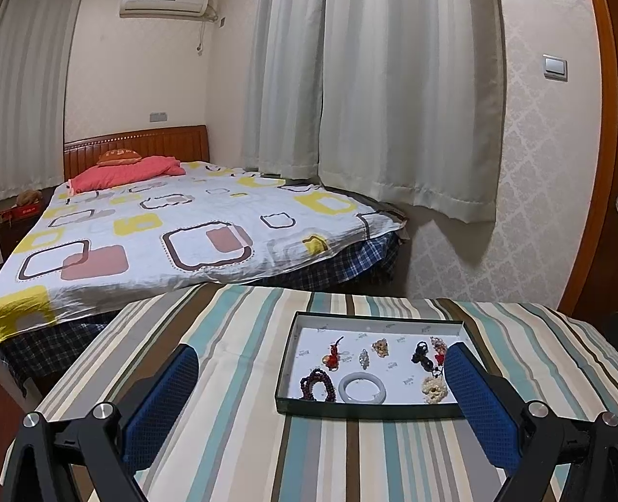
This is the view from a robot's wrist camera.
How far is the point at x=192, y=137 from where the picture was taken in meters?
2.553 m
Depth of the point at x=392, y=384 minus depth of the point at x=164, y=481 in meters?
0.178 m
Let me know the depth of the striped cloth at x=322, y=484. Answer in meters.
0.264 m
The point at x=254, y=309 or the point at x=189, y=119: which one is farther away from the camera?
the point at x=189, y=119
